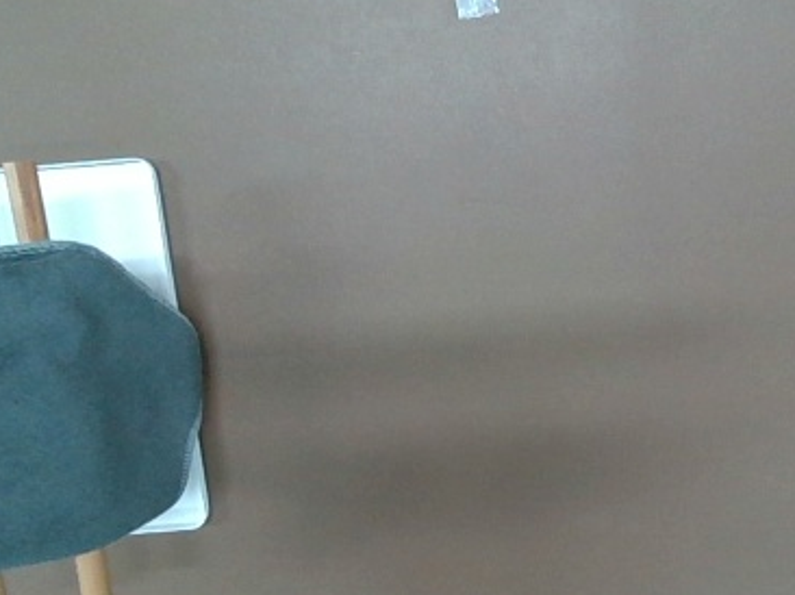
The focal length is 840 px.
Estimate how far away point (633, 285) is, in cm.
53.7
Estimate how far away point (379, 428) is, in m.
0.549
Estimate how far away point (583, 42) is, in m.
0.509
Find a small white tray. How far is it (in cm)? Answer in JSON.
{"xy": [101, 203], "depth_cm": 51.5}
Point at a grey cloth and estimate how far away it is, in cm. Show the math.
Pixel: (48, 370)
Opposite edges: (17, 249), (99, 546)
Span in pixels = sqrt((99 - 17)**2 + (546 - 249)**2) = 308 px
Real span ~ 16.1 cm
Depth = focal length * real span / span in pixels = 840 * 16.1 / 308 = 43.9 cm
